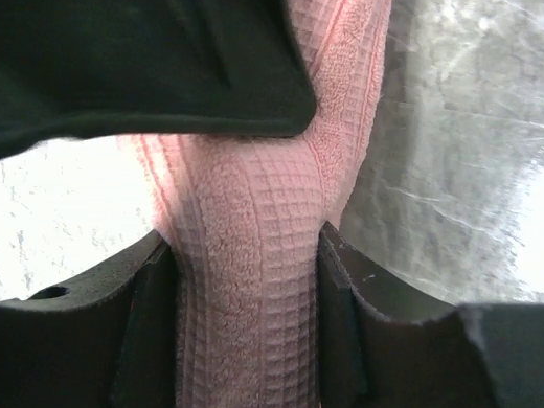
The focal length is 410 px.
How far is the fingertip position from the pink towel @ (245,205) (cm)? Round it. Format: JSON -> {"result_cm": 5}
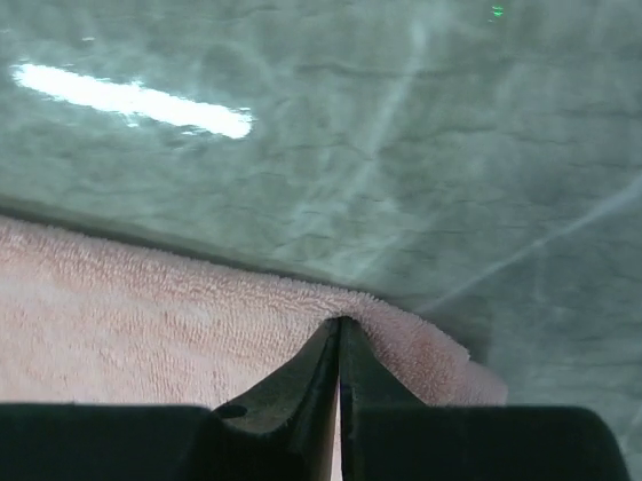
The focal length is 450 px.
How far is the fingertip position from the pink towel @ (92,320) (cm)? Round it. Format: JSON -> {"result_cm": 9}
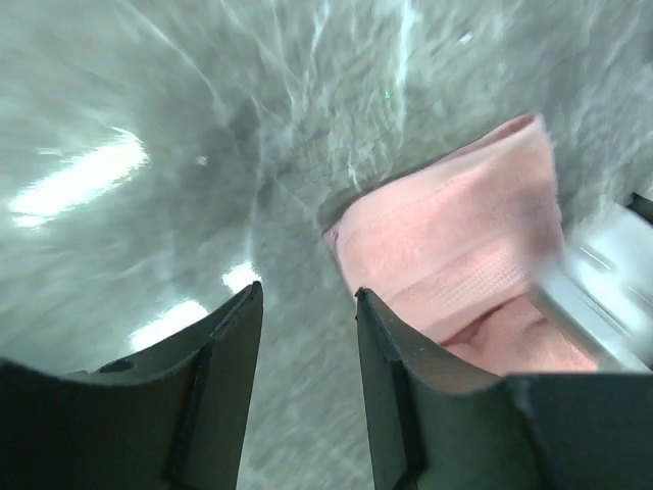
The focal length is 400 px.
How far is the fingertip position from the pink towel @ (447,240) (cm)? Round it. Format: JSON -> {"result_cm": 16}
